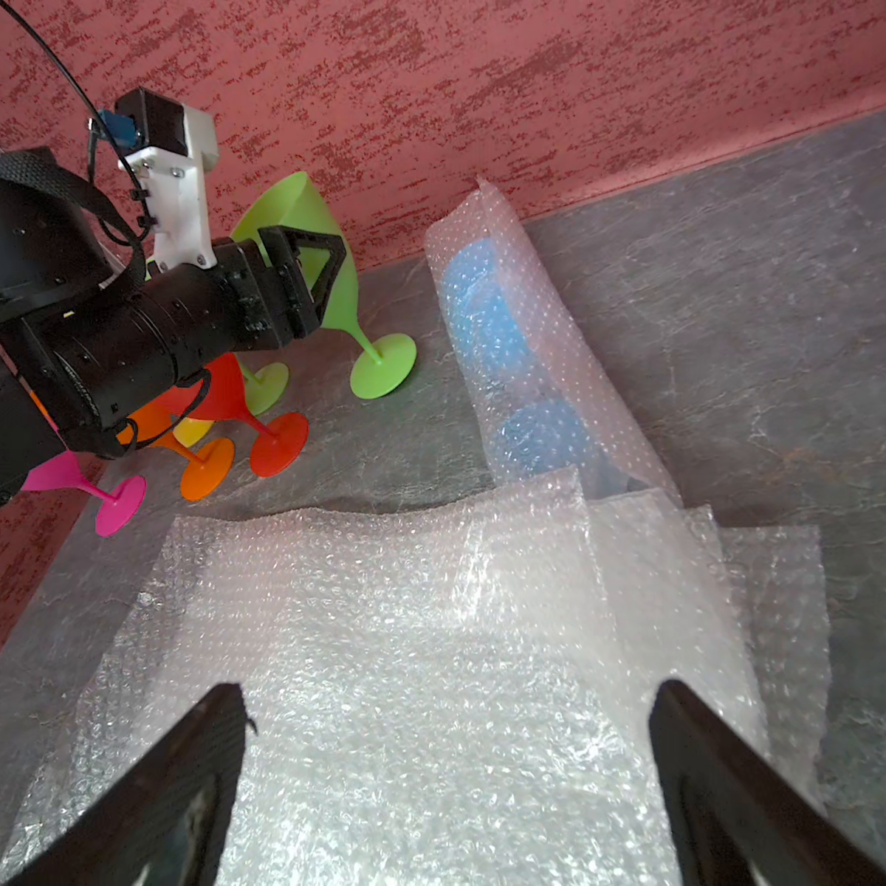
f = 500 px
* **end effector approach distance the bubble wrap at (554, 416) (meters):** 0.199
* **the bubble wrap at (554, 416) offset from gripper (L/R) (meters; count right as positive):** 0.064
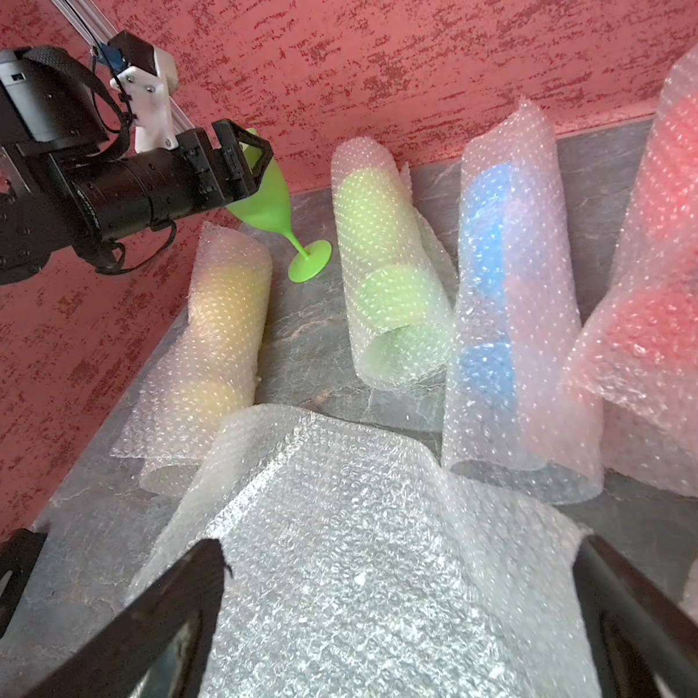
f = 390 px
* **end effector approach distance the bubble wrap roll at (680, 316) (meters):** 0.122
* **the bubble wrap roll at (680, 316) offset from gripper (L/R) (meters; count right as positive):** 0.144
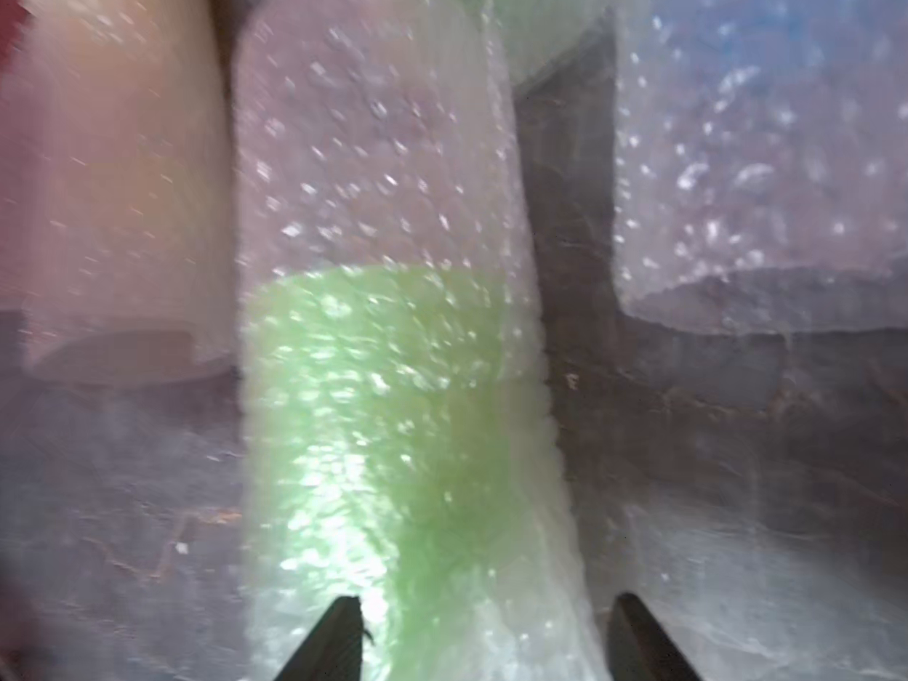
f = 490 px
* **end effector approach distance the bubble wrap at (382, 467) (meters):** 0.040
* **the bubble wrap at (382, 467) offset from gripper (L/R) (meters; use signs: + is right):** -0.026
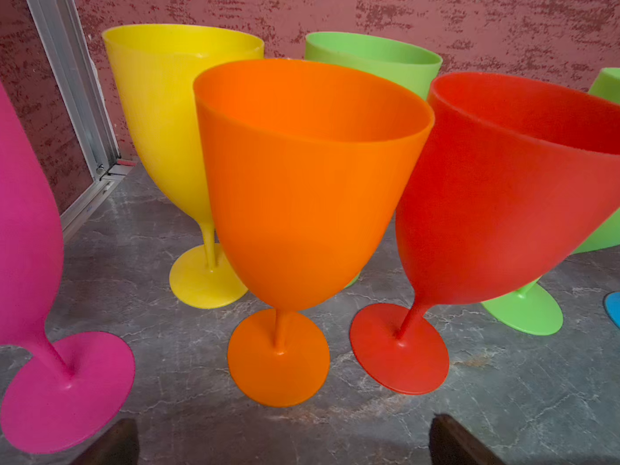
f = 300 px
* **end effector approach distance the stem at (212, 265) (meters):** 0.173
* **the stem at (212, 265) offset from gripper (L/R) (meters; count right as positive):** -0.063
